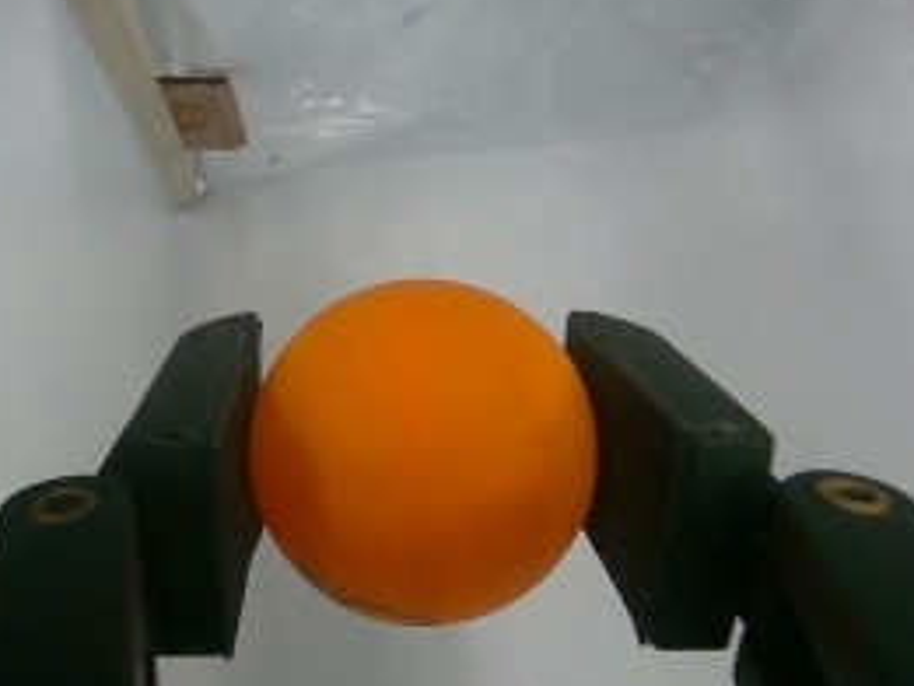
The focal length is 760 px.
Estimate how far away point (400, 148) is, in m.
0.233
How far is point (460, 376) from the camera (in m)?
0.087
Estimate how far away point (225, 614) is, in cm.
8.1
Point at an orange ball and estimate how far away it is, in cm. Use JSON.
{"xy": [425, 439], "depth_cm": 8.4}
